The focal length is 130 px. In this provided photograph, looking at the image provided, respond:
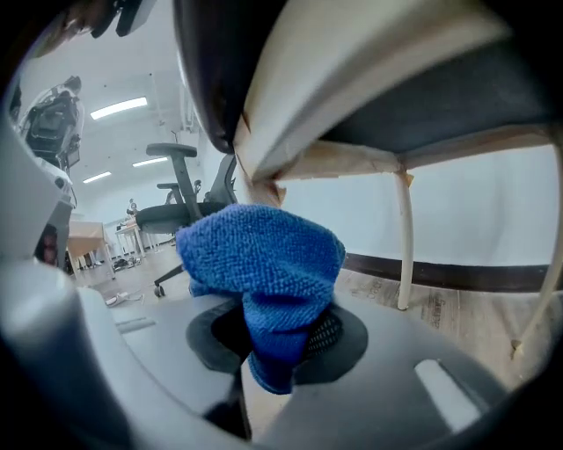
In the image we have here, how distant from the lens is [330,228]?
0.591 meters

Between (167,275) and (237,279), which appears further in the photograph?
(167,275)

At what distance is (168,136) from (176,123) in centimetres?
54.6

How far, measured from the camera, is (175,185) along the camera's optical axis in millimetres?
886

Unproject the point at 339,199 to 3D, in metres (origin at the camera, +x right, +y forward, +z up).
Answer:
(0.241, 0.517, 0.094)

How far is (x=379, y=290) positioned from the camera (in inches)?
14.29

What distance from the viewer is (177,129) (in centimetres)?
265.0

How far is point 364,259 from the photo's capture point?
0.471 meters

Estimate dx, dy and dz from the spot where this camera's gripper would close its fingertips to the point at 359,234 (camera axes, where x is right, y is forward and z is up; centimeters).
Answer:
(31.3, 37.1, 0.4)

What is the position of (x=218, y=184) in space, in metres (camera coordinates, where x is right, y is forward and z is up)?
(-0.446, 0.876, 0.269)

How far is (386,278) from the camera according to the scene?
40.1cm

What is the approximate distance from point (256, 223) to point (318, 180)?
57.7 cm

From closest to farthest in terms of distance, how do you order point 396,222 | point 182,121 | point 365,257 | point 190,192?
point 396,222
point 365,257
point 190,192
point 182,121

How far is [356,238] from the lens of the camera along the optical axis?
49.1 centimetres

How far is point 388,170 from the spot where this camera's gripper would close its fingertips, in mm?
261

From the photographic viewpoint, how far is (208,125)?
0.076 m

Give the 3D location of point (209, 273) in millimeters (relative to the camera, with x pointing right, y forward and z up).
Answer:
(-37, 61, -27)

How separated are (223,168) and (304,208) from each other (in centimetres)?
67.5

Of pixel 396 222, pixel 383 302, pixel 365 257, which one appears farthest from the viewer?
pixel 365 257

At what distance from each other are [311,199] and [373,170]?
1.561ft

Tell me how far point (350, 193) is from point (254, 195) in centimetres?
46.9

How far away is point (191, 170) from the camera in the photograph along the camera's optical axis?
445.4 centimetres

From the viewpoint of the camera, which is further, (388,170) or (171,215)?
(171,215)

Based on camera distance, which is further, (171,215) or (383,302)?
(171,215)

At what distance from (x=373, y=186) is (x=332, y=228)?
254 mm

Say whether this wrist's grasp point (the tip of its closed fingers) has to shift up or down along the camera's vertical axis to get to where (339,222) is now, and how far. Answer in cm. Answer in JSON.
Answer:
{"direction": "up", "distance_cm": 4.9}

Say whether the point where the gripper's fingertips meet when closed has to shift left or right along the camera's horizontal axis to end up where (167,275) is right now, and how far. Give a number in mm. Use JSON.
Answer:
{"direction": "left", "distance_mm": 688}
